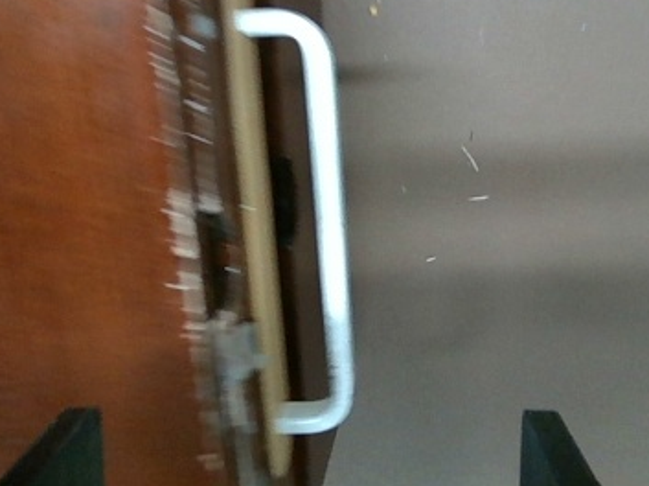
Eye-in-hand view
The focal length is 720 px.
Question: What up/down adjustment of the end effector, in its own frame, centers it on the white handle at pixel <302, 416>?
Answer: 4.8cm down

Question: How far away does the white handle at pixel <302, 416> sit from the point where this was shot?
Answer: 27.5cm

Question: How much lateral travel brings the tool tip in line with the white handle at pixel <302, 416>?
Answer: 1.2cm left

